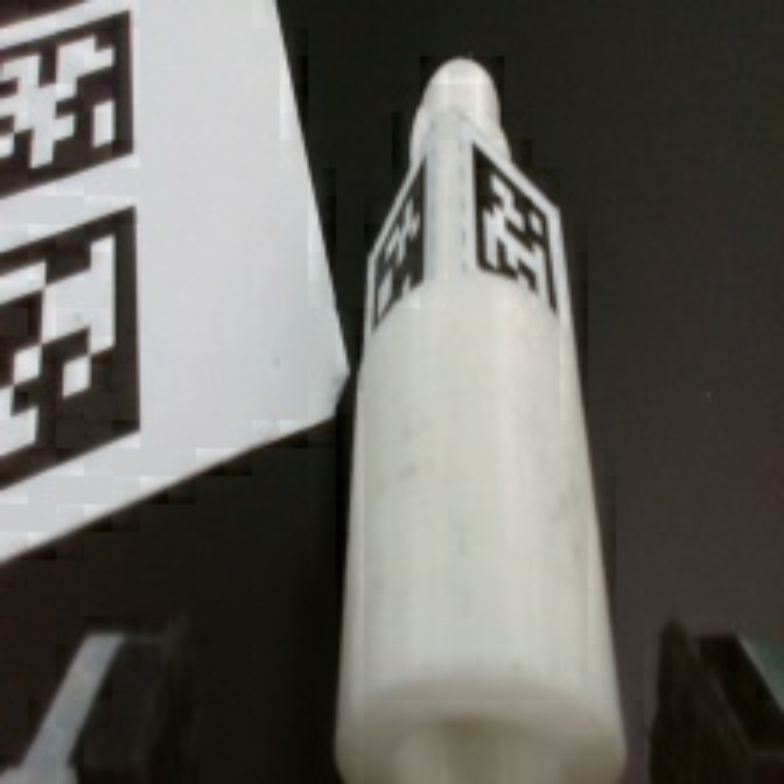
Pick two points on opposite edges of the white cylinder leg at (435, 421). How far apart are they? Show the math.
Real span ≈ 3.7 cm
Edges: (355, 421), (582, 421)
Apparent span = 582 - 355 = 227 px
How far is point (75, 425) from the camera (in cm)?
13.2
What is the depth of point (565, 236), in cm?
15.6
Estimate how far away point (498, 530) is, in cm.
7.4
